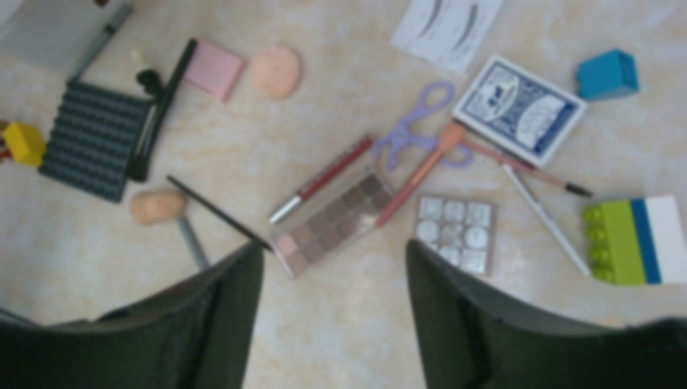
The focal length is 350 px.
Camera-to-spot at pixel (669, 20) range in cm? roughly 29.6 centimetres
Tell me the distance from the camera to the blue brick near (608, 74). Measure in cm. roughly 27.9 centimetres
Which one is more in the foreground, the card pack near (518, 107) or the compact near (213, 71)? the card pack
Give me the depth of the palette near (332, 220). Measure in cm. roughly 34.6 centimetres
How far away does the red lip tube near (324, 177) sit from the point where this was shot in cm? roughly 34.5 centimetres
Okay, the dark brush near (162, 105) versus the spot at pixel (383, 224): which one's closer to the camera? the spot at pixel (383, 224)
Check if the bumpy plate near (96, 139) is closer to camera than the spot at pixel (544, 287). no
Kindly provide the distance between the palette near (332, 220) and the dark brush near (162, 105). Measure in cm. roughly 23.8 centimetres
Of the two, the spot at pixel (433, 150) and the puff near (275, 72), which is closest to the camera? the spot at pixel (433, 150)
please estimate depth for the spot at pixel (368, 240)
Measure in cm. roughly 34.1 centimetres
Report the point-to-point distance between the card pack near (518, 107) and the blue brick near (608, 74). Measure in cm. roughly 6.9 centimetres
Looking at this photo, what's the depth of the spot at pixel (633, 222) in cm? roughly 26.1 centimetres
